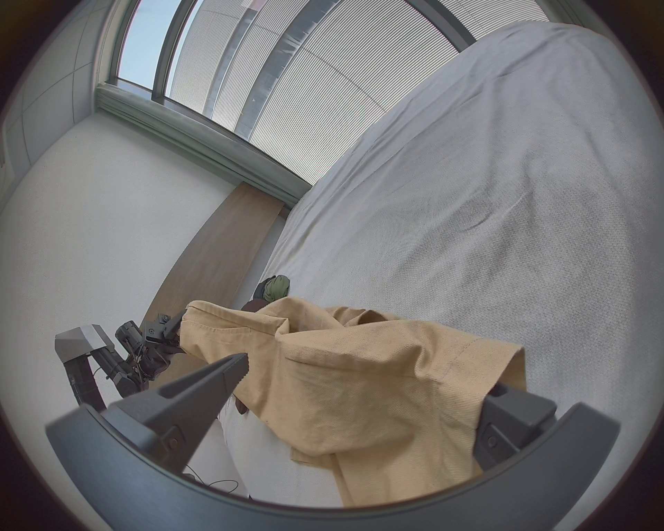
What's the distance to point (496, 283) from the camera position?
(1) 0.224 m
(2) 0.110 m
2
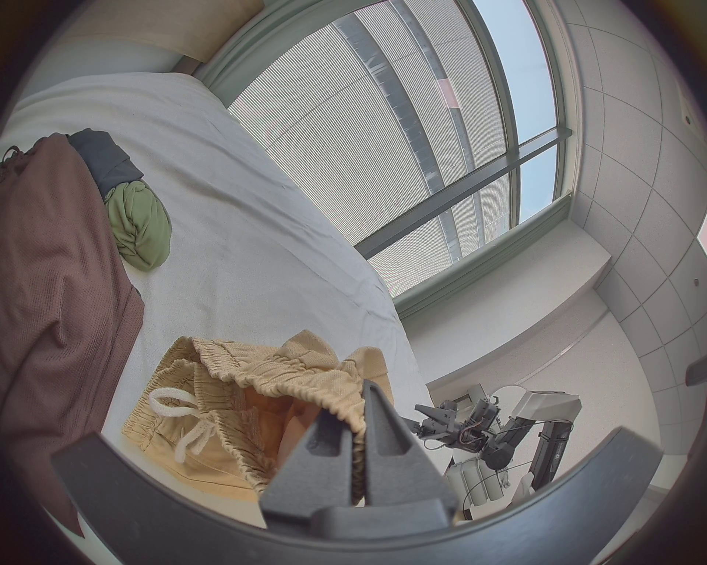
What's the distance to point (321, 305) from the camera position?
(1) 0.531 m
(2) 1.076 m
1
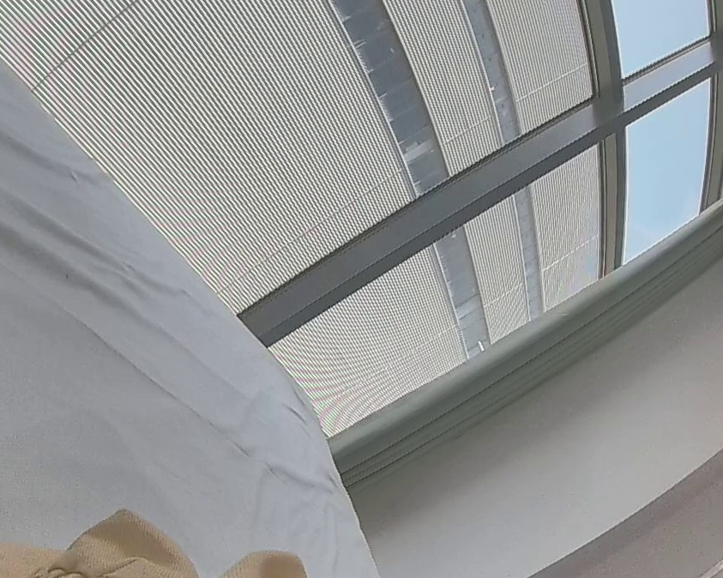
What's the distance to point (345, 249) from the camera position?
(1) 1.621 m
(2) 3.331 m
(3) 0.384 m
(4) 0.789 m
1
